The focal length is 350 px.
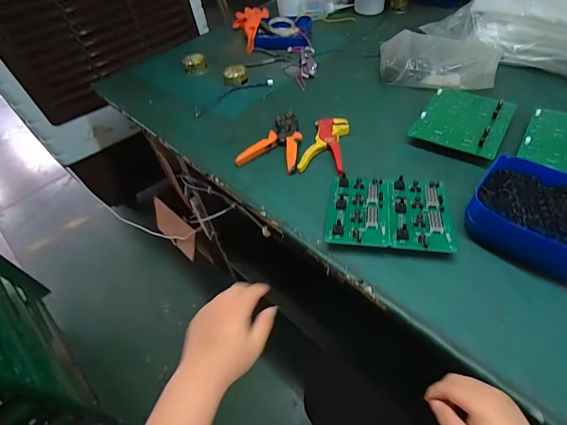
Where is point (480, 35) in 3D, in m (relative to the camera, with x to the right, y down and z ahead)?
(0.506, -0.454, 0.856)

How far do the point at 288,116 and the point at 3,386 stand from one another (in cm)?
83.6

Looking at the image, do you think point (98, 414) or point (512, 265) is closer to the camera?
point (512, 265)

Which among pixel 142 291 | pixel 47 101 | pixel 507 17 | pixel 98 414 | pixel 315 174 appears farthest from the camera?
pixel 142 291

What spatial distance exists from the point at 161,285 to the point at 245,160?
926mm

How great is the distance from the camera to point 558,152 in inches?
23.81

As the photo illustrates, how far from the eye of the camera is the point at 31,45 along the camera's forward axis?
42.10 inches

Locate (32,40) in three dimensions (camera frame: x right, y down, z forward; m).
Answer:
(-0.732, -0.504, 1.066)

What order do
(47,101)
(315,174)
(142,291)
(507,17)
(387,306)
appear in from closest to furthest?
(387,306), (315,174), (507,17), (47,101), (142,291)

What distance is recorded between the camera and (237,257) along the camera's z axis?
110.4cm

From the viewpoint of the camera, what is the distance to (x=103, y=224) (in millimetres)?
1514

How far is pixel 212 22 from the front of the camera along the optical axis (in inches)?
58.62

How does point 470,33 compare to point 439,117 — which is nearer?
point 439,117

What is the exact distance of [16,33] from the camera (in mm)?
1031

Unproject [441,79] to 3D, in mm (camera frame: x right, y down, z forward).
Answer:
(391, -329, 831)

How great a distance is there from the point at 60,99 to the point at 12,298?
25.26 inches

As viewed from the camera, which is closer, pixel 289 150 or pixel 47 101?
pixel 289 150

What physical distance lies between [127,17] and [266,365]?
49.37 inches

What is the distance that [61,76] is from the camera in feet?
3.801

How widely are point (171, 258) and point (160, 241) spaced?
87mm

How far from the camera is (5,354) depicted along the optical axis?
0.820 meters

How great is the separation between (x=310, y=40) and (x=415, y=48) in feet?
1.113

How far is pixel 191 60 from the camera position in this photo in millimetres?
1036
